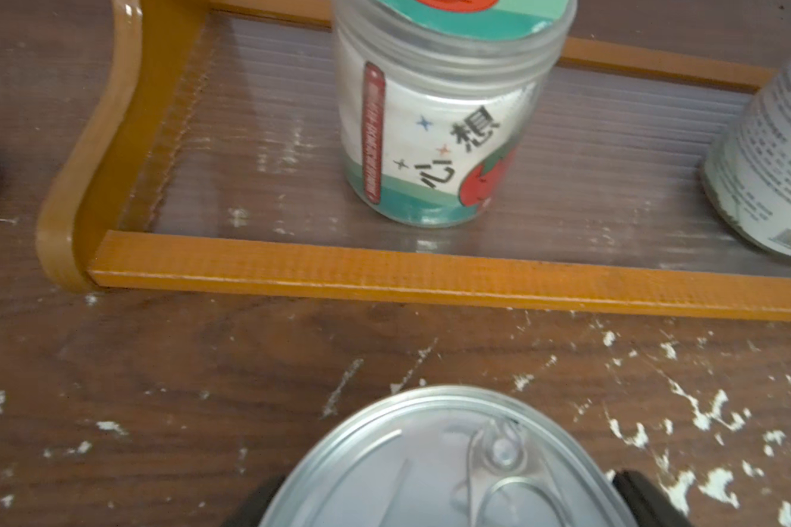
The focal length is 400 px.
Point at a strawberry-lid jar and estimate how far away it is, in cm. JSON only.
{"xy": [442, 88], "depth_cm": 12.6}
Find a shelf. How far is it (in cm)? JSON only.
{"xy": [485, 280], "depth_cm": 17.3}
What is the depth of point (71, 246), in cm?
13.8
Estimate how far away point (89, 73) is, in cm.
21.9
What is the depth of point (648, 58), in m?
0.30
